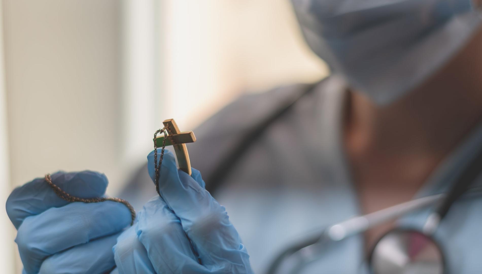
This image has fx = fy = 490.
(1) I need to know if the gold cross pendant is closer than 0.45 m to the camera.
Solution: Yes
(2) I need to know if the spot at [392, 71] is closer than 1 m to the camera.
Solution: Yes
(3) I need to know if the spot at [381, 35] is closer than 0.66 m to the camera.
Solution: Yes
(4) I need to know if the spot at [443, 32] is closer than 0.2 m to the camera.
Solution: No
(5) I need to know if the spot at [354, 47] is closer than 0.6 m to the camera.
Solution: Yes
